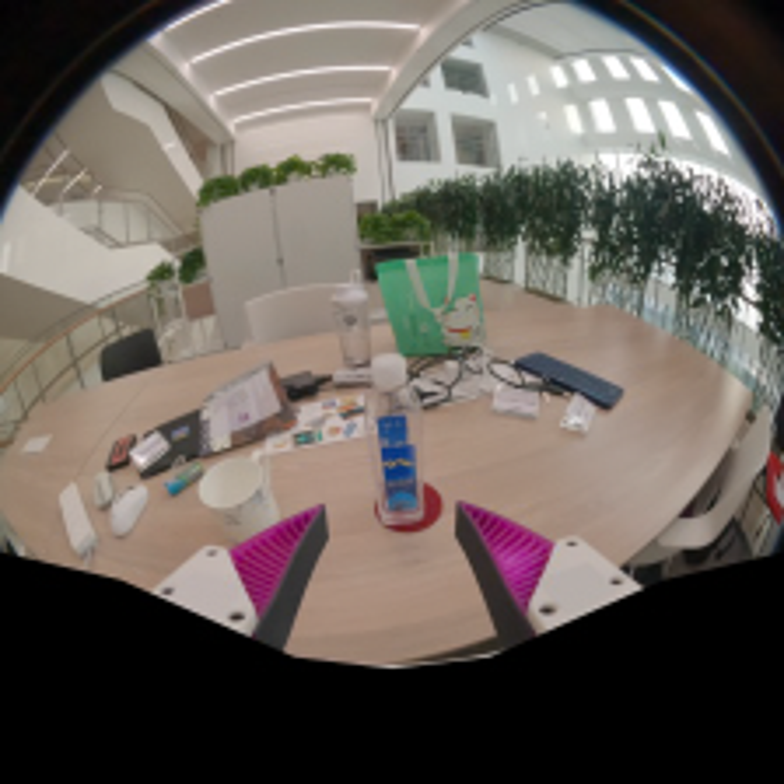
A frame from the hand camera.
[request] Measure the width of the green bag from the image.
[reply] About 234 mm.
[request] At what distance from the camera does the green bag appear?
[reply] About 724 mm.
